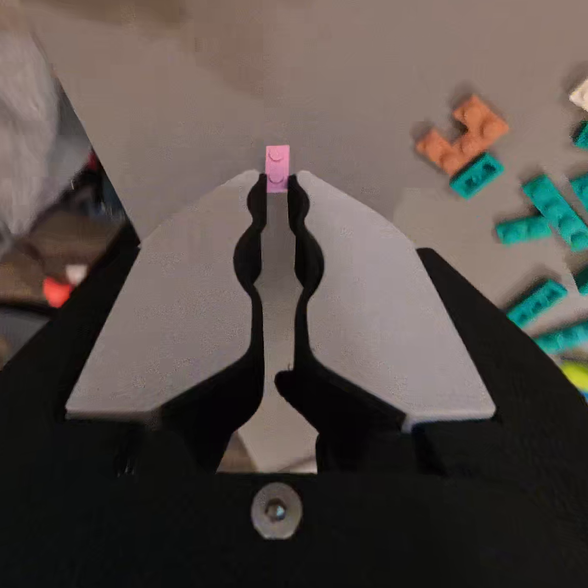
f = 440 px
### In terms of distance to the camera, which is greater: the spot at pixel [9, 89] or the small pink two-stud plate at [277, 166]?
spot at pixel [9, 89]

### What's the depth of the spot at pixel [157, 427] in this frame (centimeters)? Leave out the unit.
6.7

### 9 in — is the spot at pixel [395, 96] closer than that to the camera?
yes

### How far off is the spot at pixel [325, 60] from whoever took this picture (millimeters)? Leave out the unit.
130

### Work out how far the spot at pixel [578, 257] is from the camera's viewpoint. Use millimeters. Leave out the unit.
162

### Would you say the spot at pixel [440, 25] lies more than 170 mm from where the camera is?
no

